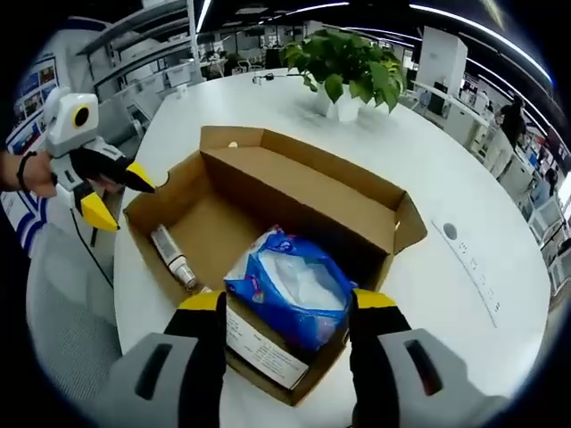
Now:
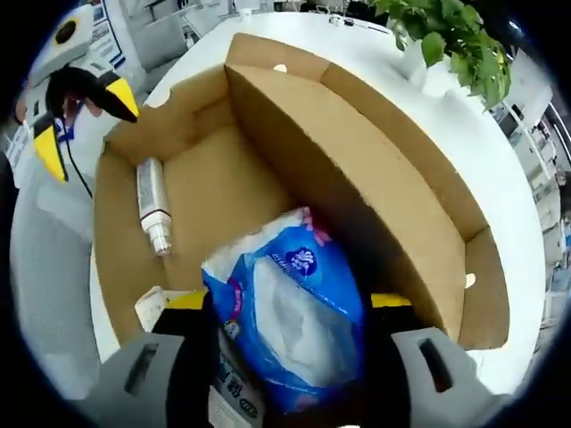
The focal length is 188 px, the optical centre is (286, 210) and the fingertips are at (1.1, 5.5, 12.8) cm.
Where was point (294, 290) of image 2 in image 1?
[287, 259]
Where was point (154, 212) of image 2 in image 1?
[178, 258]
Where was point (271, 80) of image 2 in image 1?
[234, 157]
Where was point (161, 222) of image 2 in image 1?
[185, 263]
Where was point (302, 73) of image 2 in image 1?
[248, 144]
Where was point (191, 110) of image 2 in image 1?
[184, 184]
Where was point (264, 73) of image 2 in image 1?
[226, 151]
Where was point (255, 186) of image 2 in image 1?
[240, 224]
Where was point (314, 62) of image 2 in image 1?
[254, 133]
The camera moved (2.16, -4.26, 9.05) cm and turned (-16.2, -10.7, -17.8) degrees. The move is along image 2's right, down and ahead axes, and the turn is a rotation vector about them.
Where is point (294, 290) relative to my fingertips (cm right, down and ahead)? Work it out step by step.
In image 1: (287, 259)
Lens distortion: small
Corrected for the turn = (287, 259) rotated by (16.2, 10.7, 17.8) degrees = (315, 209)
Disparity in y = 209 - 290 = -81 px
Pixels from centre = 209 - 210 = -1 px
Depth = (focal length * move down - pixels from centre * move ahead) / disparity = (188 * (-4.26) - (-1) * 9.05) / (-81) = (-800.88 - (-9.05)) / (-81) = -791.83 / (-81) = 9.8 cm
Right of the camera ~ 0.5 cm
Down from the camera ~ 4.4 cm
From the fingertips = (right, down, depth) - fingertips = (0.5, 4.4, 9.8) - (1.1, 5.5, 12.8) = (-0.6, -1.1, -3.0) cm
Between the fingers? maybe
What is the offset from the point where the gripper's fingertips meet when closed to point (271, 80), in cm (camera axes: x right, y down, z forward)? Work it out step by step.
In image 1: (234, 157)
Lens distortion: significant, but it mostly cancels in the depth
Corrected for the turn = (234, 157) rotated by (16.2, 10.7, 17.8) degrees = (295, 86)
Disparity in x = 295 - 271 = 24 px
Pixels from centre = 295 - 286 = 9 px
Depth = (focal length * move right - pixels from centre * move ahead) / disparity = (188 * 2.16 - 9 * 9.05) / 24 = (406.08 - 81.45) / 24 = 324.63 / 24 = 13.5 cm
Right of the camera ~ -1.3 cm
Down from the camera ~ -11.3 cm
From the fingertips = (right, down, depth) - fingertips = (-1.3, -11.3, 13.5) - (1.1, 5.5, 12.8) = (-2.4, -16.8, 0.7) cm
Between the fingers? no
